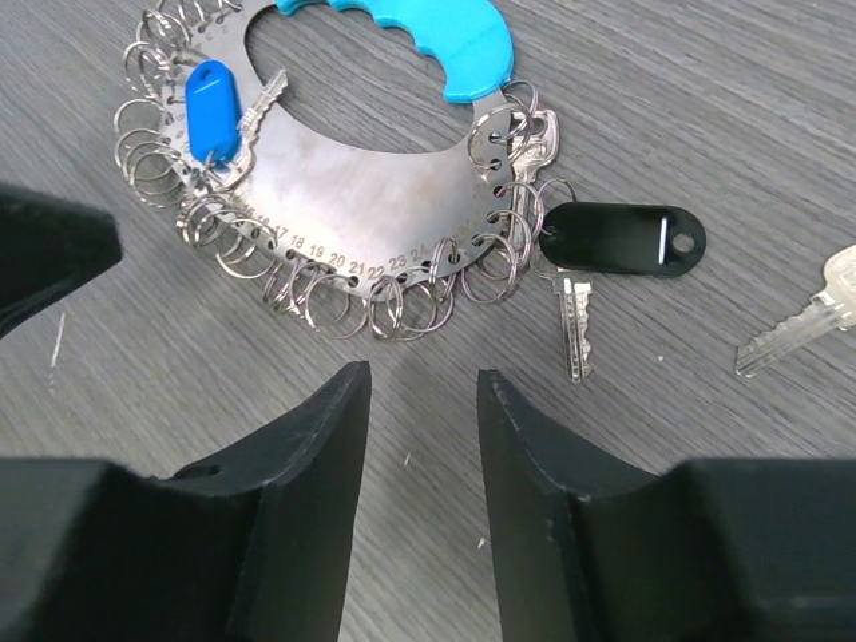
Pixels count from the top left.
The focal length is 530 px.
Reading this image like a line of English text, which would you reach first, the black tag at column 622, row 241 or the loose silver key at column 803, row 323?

the black tag

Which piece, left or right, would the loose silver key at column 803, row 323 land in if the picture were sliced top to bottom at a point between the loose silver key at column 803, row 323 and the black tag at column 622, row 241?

right

